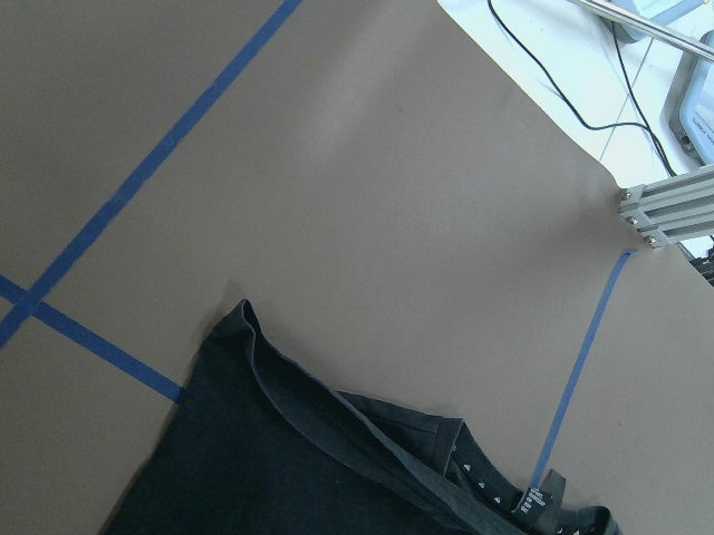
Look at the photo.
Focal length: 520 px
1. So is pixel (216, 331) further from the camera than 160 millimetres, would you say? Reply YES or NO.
YES.
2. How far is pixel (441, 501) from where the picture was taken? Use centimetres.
I'd estimate 40.0 centimetres.
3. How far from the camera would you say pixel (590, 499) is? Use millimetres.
Approximately 473 millimetres.
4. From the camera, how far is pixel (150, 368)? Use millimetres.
It's roughly 329 millimetres from the lens.
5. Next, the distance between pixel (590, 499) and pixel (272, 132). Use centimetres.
Just about 42.6 centimetres.
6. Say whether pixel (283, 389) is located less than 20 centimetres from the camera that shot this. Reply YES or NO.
NO.
